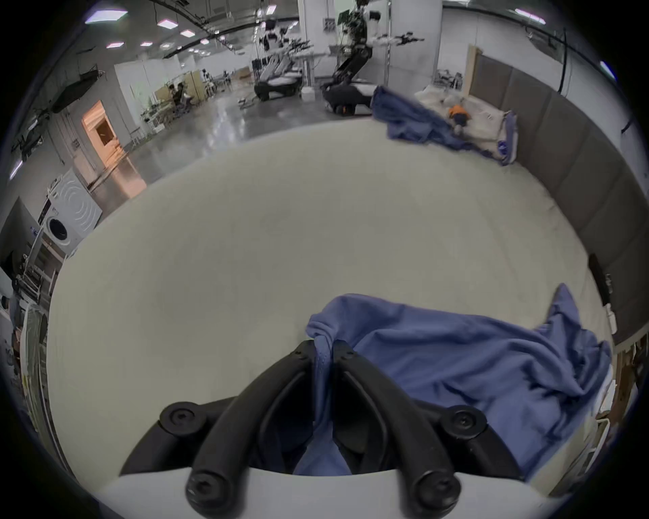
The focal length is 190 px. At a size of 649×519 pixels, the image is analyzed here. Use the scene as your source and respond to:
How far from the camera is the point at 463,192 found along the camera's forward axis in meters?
0.285

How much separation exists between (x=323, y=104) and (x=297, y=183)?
2.561 m

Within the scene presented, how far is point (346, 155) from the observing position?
0.348m

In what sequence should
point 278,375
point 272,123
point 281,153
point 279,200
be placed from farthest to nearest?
point 272,123 → point 281,153 → point 279,200 → point 278,375

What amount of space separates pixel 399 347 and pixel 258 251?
195mm

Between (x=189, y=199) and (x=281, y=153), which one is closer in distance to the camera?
(x=189, y=199)

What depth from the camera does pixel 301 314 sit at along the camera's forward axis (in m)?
0.193

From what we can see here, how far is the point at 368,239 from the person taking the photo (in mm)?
237

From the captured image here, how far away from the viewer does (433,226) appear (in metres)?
0.244

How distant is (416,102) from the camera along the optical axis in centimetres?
40.1

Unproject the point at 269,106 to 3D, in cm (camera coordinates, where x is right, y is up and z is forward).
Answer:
(-82.2, 231.4, 220.5)

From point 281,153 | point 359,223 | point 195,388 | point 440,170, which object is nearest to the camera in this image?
point 195,388

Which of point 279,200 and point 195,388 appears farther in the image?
point 279,200

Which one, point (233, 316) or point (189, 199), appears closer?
point (233, 316)

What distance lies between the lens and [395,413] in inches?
1.88

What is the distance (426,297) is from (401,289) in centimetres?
3.1

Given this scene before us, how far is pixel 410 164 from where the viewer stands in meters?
0.332

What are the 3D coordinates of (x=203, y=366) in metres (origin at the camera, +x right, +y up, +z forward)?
(-0.132, -0.116, 0.162)

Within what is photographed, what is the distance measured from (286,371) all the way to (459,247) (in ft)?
0.856

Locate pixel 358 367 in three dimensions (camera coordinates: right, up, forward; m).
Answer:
(0.015, -0.048, 0.077)

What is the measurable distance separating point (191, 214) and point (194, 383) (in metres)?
0.275

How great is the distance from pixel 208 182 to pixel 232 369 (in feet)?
1.182

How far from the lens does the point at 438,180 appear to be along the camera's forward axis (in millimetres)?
303
